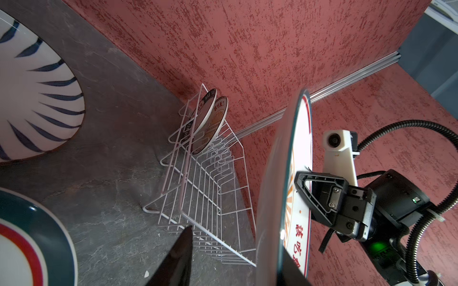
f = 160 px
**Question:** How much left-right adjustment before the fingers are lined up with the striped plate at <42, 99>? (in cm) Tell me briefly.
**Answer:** 25.1 cm left, more or less.

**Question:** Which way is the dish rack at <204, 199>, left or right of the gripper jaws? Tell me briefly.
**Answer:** My answer: left.

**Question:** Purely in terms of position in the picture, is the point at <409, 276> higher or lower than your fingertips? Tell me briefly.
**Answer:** The point at <409, 276> is lower in the picture.

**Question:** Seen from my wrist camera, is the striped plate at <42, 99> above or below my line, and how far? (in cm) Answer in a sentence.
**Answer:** Jog 3.8 cm up.

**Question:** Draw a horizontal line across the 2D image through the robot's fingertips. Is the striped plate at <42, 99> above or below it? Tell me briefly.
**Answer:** The striped plate at <42, 99> appears above the robot's fingertips in the 2D image.

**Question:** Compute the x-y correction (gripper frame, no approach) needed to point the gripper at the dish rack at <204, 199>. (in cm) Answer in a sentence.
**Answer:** Move the gripper 6.5 cm left and 27.4 cm down.

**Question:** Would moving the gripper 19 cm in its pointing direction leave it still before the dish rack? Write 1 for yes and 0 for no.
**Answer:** 1

